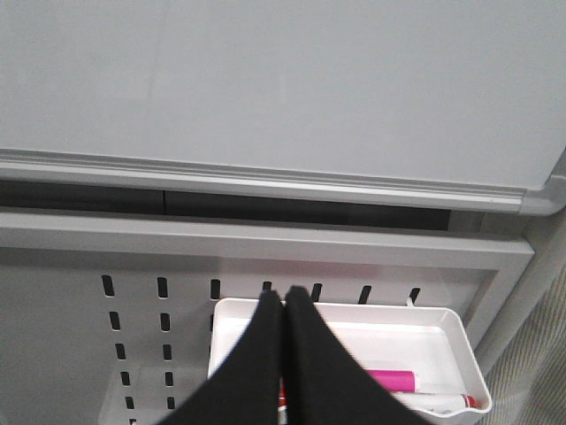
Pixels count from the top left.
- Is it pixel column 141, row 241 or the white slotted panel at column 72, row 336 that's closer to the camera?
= pixel column 141, row 241
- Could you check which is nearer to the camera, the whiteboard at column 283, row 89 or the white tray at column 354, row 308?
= whiteboard
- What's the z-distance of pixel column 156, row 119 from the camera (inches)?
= 9.5
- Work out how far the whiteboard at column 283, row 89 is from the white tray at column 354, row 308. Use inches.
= 7.9
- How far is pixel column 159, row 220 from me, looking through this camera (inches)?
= 11.7
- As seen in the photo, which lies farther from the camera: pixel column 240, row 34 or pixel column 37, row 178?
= pixel column 37, row 178
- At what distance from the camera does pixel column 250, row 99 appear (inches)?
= 9.3
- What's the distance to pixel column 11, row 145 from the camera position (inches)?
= 9.7
